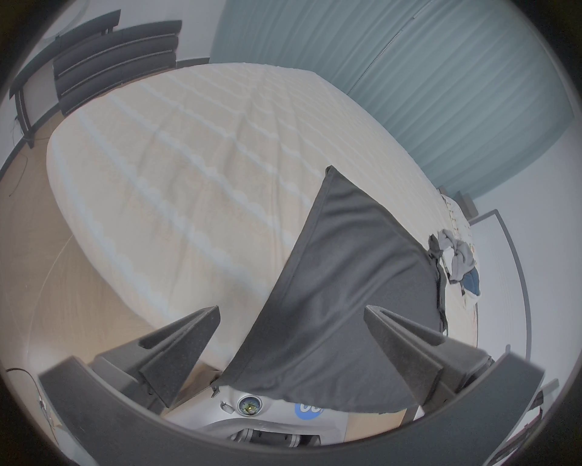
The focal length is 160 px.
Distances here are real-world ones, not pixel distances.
Can you measure the point at 211,289 to the point at 425,258? No need to be exact.
56 centimeters.
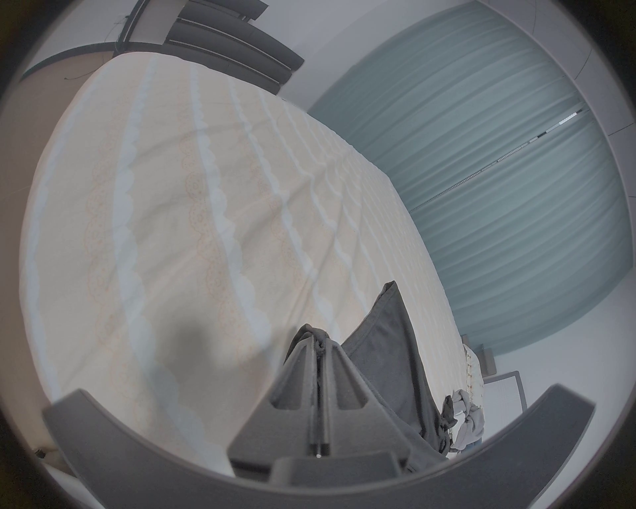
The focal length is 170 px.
Can you measure the point at 473,218 to the point at 304,322? No need to be exact.
164 centimeters.
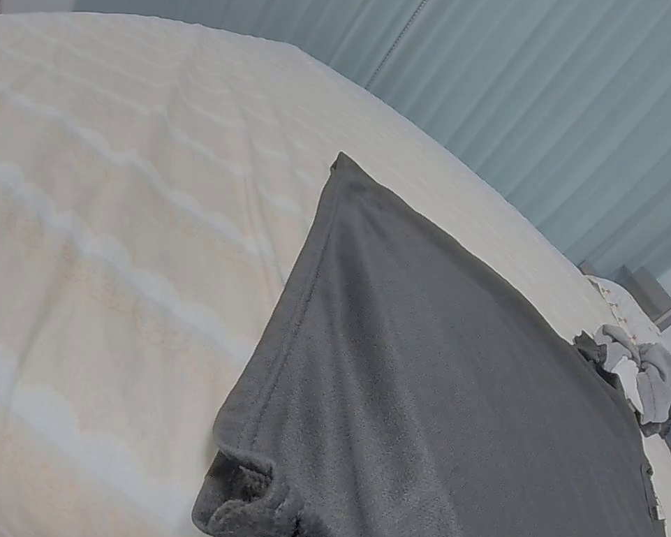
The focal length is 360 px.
Can you measure the point at 112,478 to the point at 539,382? No need to be exact.
37 centimeters.
